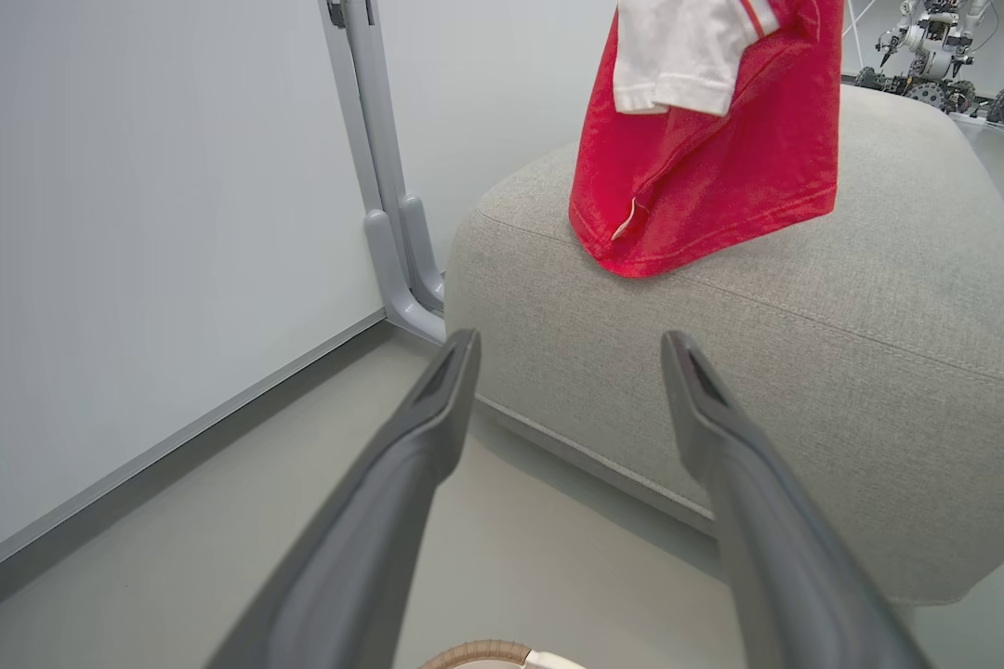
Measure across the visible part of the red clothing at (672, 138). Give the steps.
Real span ≈ 19.4 cm
Endpoints: (581, 138), (837, 138)
Span in the image = 837 - 581 = 256 px
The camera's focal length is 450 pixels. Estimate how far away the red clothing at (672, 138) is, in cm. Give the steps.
Depth = focal length · real span / span in the image = 450 · 19.4 / 256 = 34.1 cm
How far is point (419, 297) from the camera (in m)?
0.789
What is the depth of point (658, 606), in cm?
46.2
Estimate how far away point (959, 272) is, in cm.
33.3
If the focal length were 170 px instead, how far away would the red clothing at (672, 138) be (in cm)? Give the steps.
Depth = focal length · real span / span in the image = 170 · 19.4 / 256 = 12.9 cm
